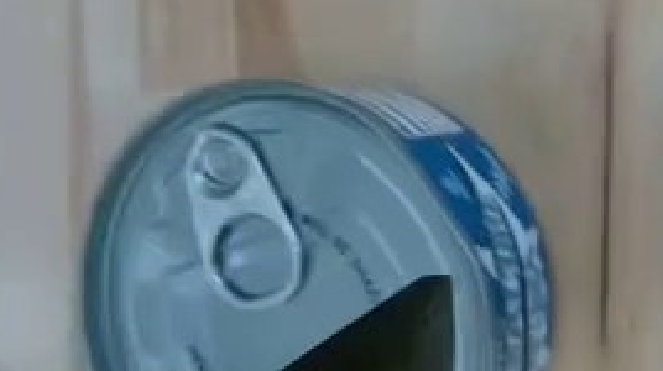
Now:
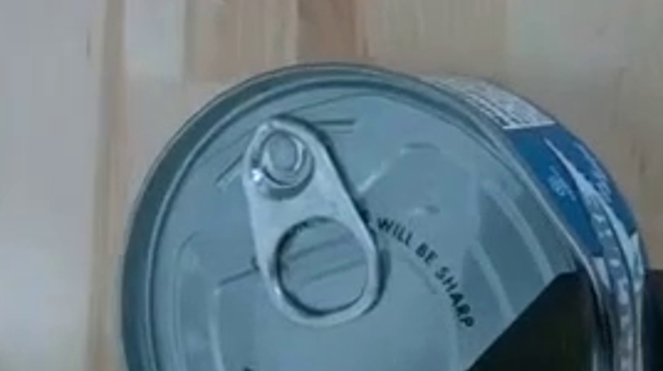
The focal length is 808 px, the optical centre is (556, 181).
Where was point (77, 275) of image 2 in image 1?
[58, 278]
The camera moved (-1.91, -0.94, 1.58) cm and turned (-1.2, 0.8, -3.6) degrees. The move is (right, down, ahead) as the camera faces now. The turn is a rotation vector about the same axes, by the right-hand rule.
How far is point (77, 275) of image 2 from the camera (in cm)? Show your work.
Match in image 1: (58, 278)
Lens distortion: small
With the camera's turn undone = (58, 278) rotated by (1.2, -0.8, 3.6) degrees = (39, 230)
Parallax in y = 230 - 275 = -45 px
Pixels from centre = 230 - 181 = 49 px
Depth = (focal length × move down - pixels from centre × move ahead) / parallax = (808 × (-0.94) - 49 × 1.58) / (-45) = (-759.52 - 77.42) / (-45) = -836.94 / (-45) = 18.6 cm
